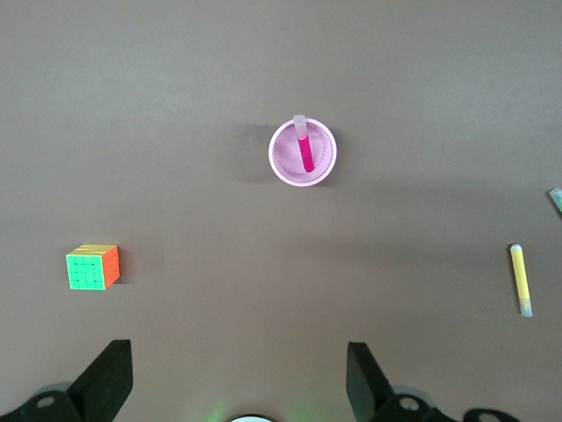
The pink cup sideways from the fingers: how far (meters)? Tell me briefly.

Roughly 0.043 metres to the right for the pink cup.

How far is it from the fingertips to the pink marker (meters)? Tell me briefly.

roughly 0.366 metres

What's the forward offset of the pink cup from the fingertips along the tool axis (meters)? Tell me briefly.

Estimated 0.423 metres.

